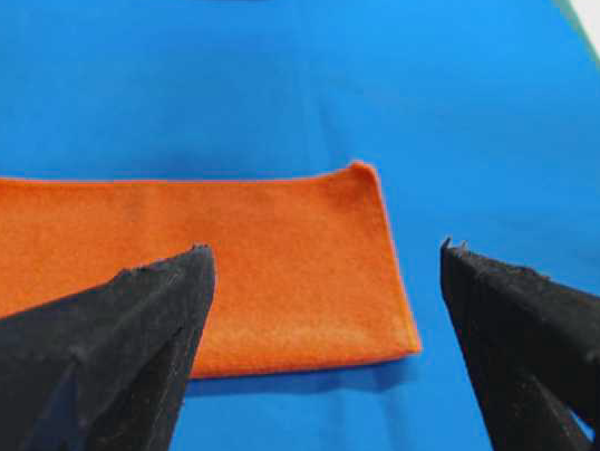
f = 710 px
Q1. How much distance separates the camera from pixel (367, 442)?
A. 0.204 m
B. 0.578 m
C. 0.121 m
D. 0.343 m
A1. D

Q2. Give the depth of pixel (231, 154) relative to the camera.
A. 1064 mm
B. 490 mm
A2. B

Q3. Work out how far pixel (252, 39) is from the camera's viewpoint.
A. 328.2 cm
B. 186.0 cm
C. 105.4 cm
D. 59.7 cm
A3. D

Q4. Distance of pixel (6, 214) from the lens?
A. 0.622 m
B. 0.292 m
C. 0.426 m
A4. C

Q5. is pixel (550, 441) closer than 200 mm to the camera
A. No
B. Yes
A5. B

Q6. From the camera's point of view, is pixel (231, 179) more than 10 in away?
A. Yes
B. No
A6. A

